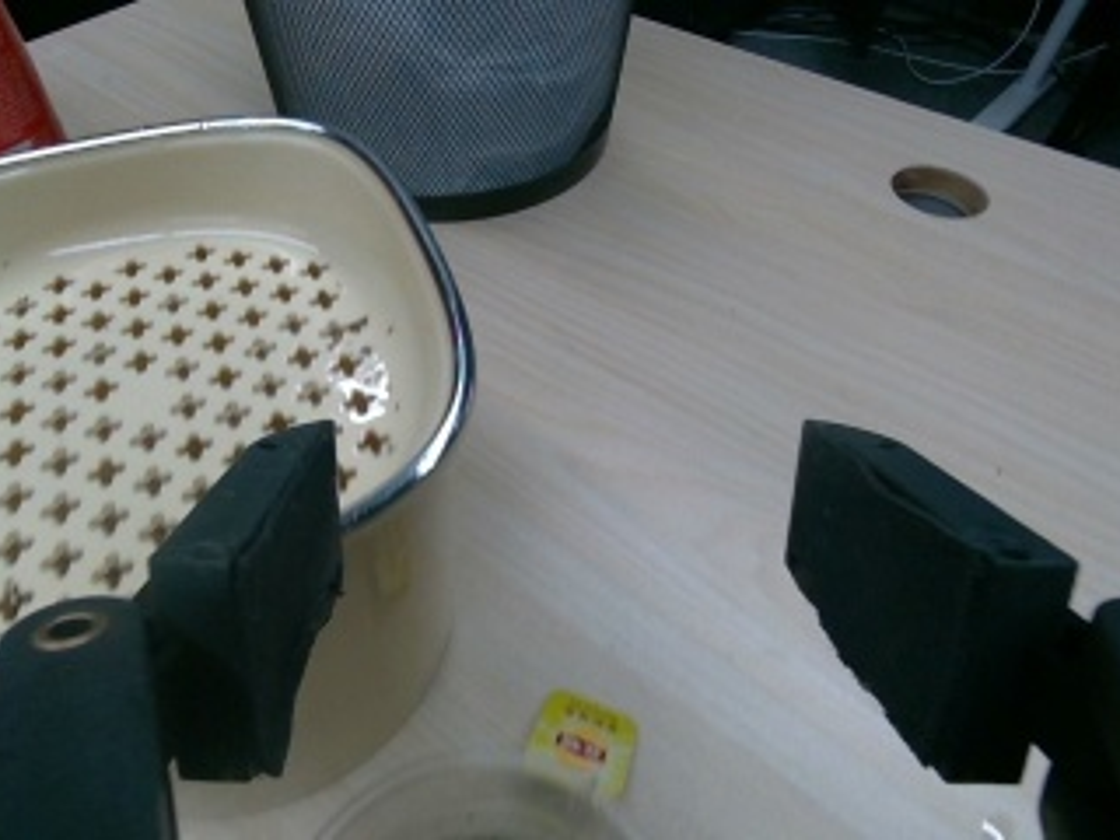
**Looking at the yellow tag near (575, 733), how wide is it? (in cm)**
Close to 2.9 cm.

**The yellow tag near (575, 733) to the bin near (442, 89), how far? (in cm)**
It comes to 27.1 cm.

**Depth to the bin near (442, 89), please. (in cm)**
It's about 34.0 cm away.

